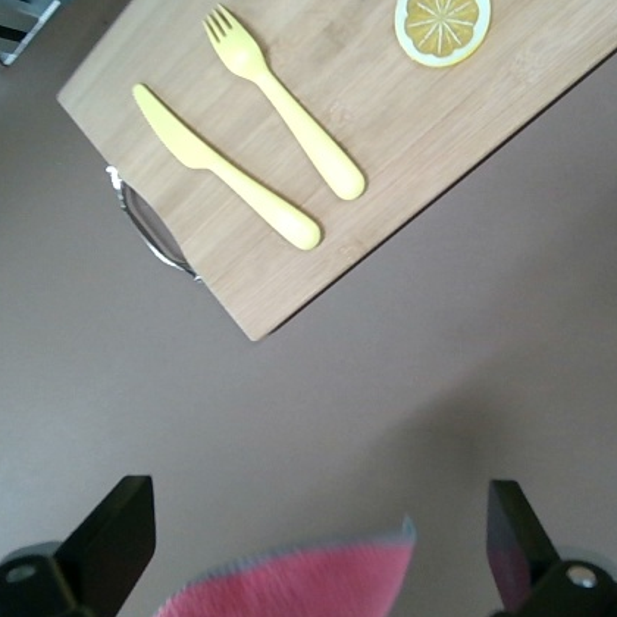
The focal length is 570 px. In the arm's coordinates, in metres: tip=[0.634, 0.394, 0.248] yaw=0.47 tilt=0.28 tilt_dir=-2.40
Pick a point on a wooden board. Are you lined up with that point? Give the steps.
Wooden board: at (416, 124)
Where the gripper would land: (440, 304)
Offset right in the picture ≈ -0.014 m
Offset up in the picture ≈ 0.120 m
Picture right, in the arm's axes = (cos(yaw), sin(yaw)) = (cos(0.47), sin(0.47)) = (0.892, 0.453)
Picture up, in the arm's axes = (-sin(yaw), cos(yaw)) = (-0.453, 0.892)
Move = offset right · picture right + offset up · picture up = -0.014 · (0.892, 0.453) + 0.120 · (-0.453, 0.892) = (-0.067, 0.101) m
Target = tip + move = (0.634, 0.394) + (-0.067, 0.101) = (0.567, 0.495) m
Distance to move = √((-0.067)² + 0.101²) = 0.121 m
Lined up (within 0.02 m)? 0.121 ≥ 0.02, so no
